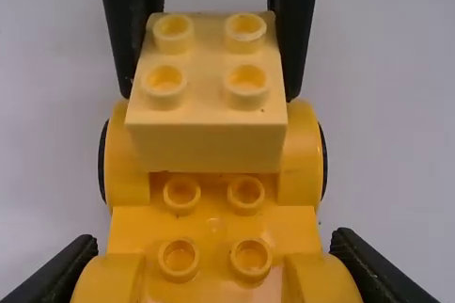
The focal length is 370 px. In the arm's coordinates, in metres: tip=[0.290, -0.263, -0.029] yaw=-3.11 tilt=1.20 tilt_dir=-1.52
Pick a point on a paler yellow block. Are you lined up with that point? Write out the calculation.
Paler yellow block: at (209, 146)
Going straight down, the gripper lands at: (213, 253)
Offset right in the picture ≈ 0.001 m
Offset up in the picture ≈ 0.009 m
Picture right, in the arm's axes = (cos(yaw), sin(yaw)) = (cos(-3.11), sin(-3.11)) = (-1.000, -0.032)
Picture up, in the arm's axes = (-sin(yaw), cos(yaw)) = (0.032, -1.000)
Move = offset right × picture right + offset up × picture up = 0.001 × (-1.000, -0.032) + 0.009 × (0.032, -1.000) = (-0.001, -0.009) m
New position = tip + move = (0.290, -0.263) + (-0.001, -0.009) = (0.289, -0.272) m
Length of the move = √((-0.001)² + (-0.009)²) = 0.009 m
Lined up (within 0.02 m)? 0.009 < 0.02, so yes
